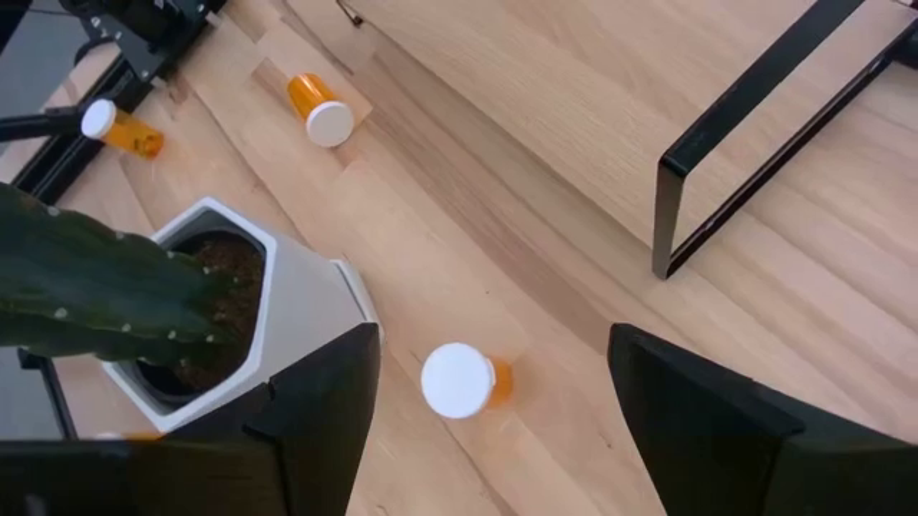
left or right from the fingertips to the white angular pot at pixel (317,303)	left
left or right from the fingertips to the round white cap at pixel (330,121)	left
the white angular pot forward separation from fingertips along the gripper's pointing direction (metres)	0.19
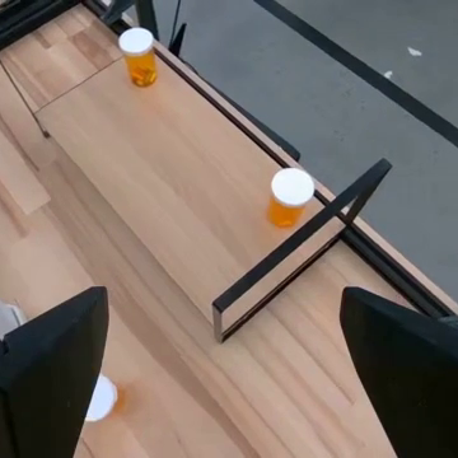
left or right from the fingertips to the white cap at pixel (293,185)	right
the white cap at pixel (293,185) forward separation from fingertips along the gripper's pointing direction (metres)	0.33
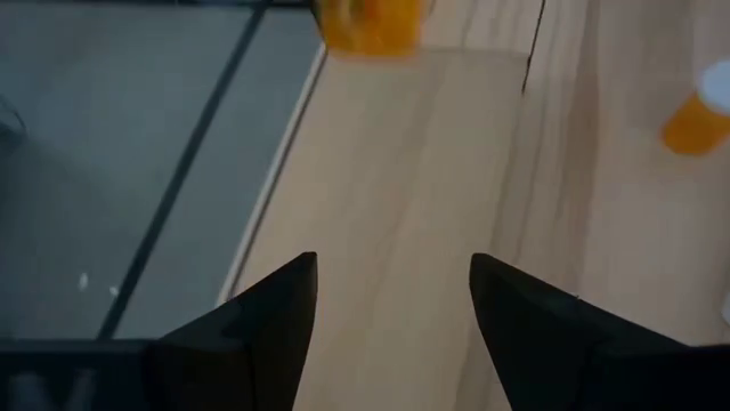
left or right from the fingertips to the white cap at pixel (711,86)	right
the white cap at pixel (711,86) forward separation from fingertips along the gripper's pointing direction (metres)	0.18
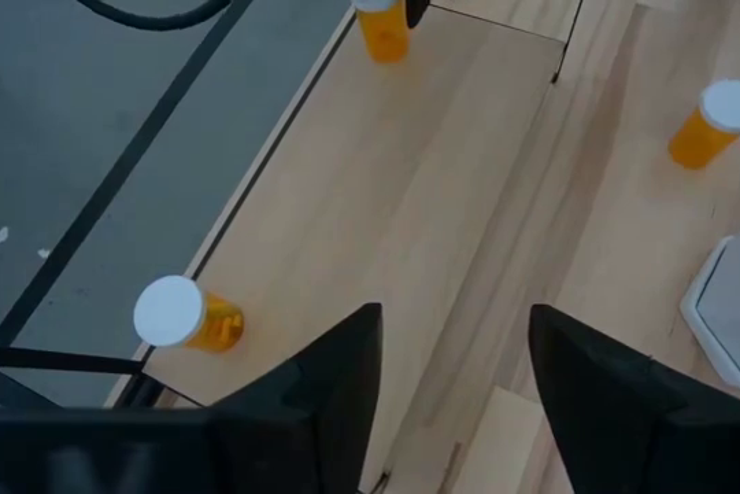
left or right from the fingertips to the white cap at pixel (169,308)	left
the white cap at pixel (169,308) forward separation from fingertips along the gripper's pointing direction (metres)	0.15
